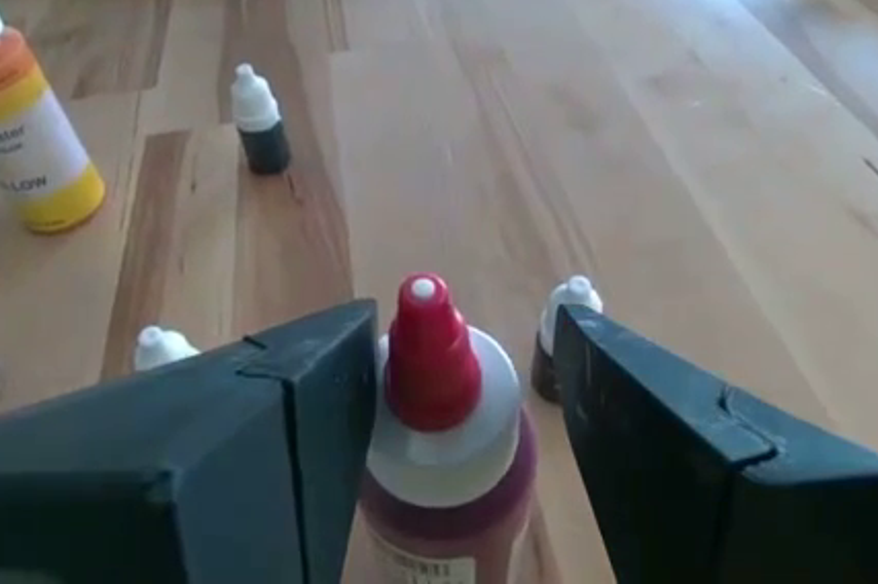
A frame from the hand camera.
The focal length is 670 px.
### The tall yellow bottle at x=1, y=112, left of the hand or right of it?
Relative to the gripper, the tall yellow bottle at x=1, y=112 is on the left.

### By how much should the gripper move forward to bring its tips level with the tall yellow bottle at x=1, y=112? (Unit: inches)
To be level with the tall yellow bottle at x=1, y=112, the gripper must still advance 5.2 in.

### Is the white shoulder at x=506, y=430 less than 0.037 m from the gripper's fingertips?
Yep.

